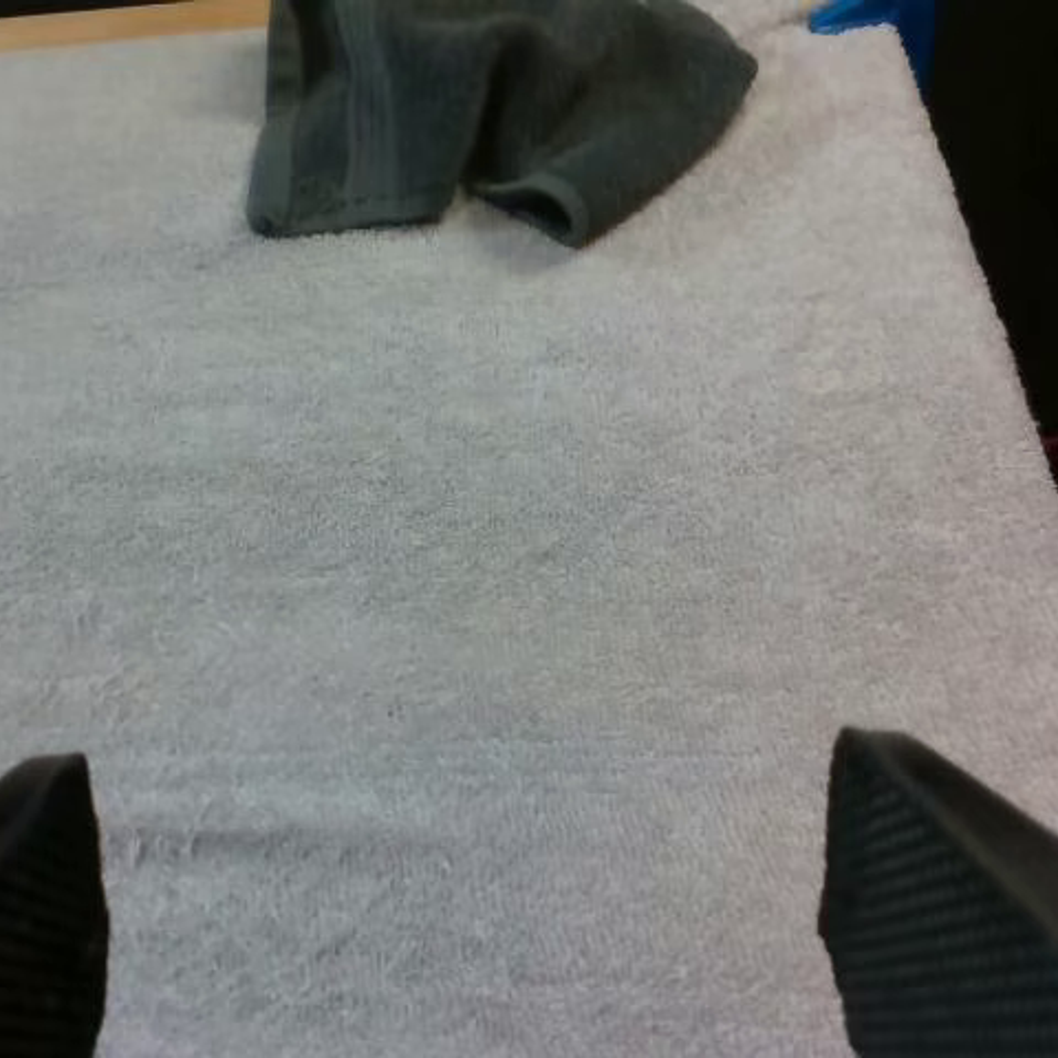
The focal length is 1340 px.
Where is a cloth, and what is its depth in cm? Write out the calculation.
Pixel: (563, 109)
Edges: (265, 123), (726, 123)
Span in pixels = 726 - 265 = 461 px
True span: about 19.2 cm
Depth = focal length * true span / span in pixels = 1340 * 19.2 / 461 = 55.8 cm
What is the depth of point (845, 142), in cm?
52.6
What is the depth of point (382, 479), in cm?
44.3
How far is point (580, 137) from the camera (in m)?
0.518
